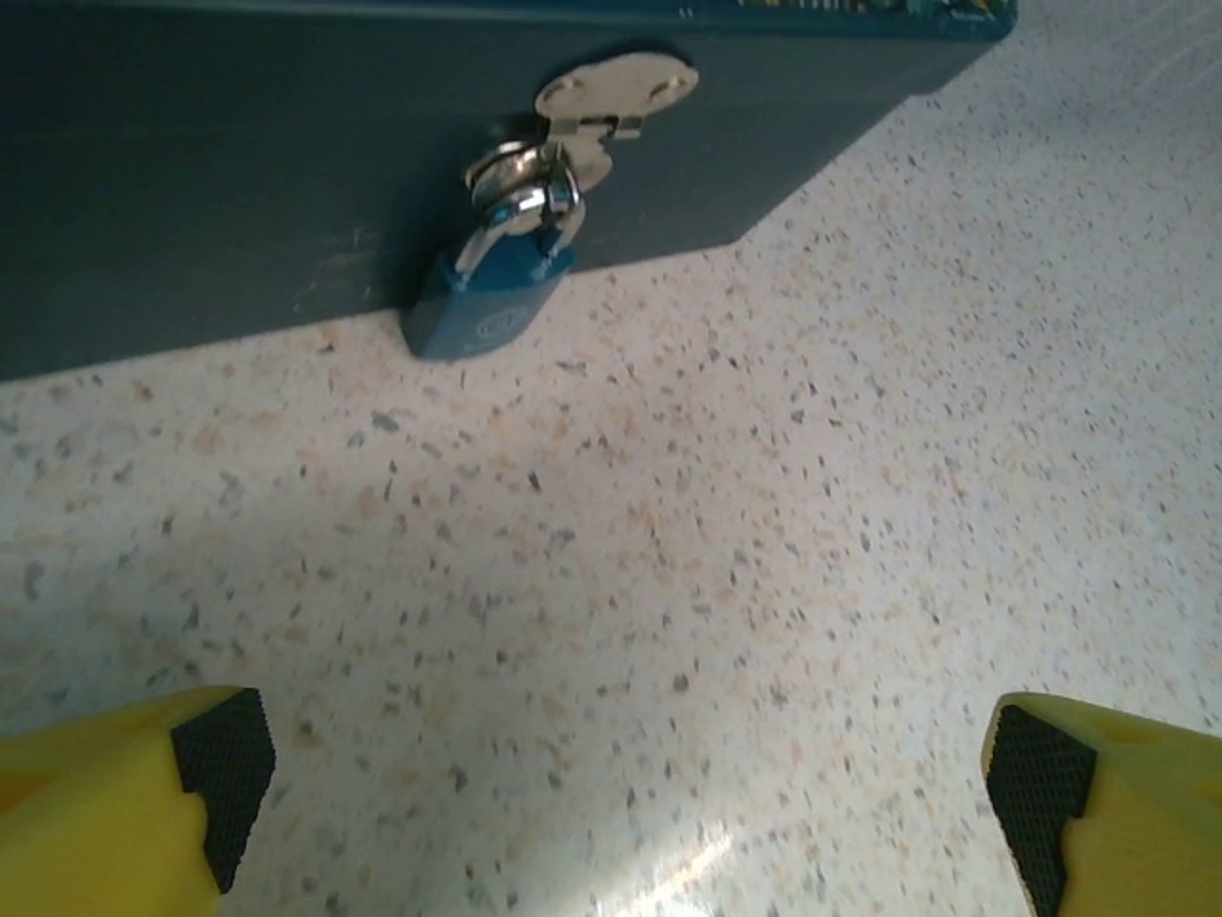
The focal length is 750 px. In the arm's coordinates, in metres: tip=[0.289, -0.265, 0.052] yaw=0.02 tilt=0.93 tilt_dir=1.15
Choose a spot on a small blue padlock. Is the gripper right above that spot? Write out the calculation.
Small blue padlock: pixel (487, 306)
Going straight down, the gripper lands at: (505, 727)
Offset right in the picture ≈ -0.015 m
Offset up in the picture ≈ 0.065 m
Picture right, in the arm's axes = (cos(yaw), sin(yaw)) = (cos(0.02), sin(0.02)) = (1.000, 0.020)
Picture up, in the arm's axes = (-sin(yaw), cos(yaw)) = (-0.020, 1.000)
Move = offset right × picture right + offset up × picture up = -0.015 × (1.000, 0.020) + 0.065 × (-0.020, 1.000) = (-0.016, 0.065) m
Goal = tip + move = (0.289, -0.265) + (-0.016, 0.065) = (0.273, -0.200) m
Length of the move = √((-0.016)² + 0.065²) = 0.067 m
Lined up (within 0.02 m)? 0.067 ≥ 0.02, so no
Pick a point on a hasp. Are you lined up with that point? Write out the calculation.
Hasp: pixel (615, 94)
Going straight down, the gripper lands at: (505, 727)
Offset right in the picture ≈ -0.015 m (as if seen from straight overhead; perspective puts the point's pixel right of the landing spot)
Offset up in the picture ≈ 0.073 m
Picture right, in the arm's axes = (cos(yaw), sin(yaw)) = (cos(0.02), sin(0.02)) = (1.000, 0.020)
Picture up, in the arm's axes = (-sin(yaw), cos(yaw)) = (-0.020, 1.000)
Move = offset right × picture right + offset up × picture up = -0.015 × (1.000, 0.020) + 0.073 × (-0.020, 1.000) = (-0.016, 0.073) m
Goal = tip + move = (0.289, -0.265) + (-0.016, 0.073) = (0.273, -0.192) m
Length of the move = √((-0.016)² + 0.073²) = 0.075 m
Lined up (within 0.02 m)? 0.075 ≥ 0.02, so no
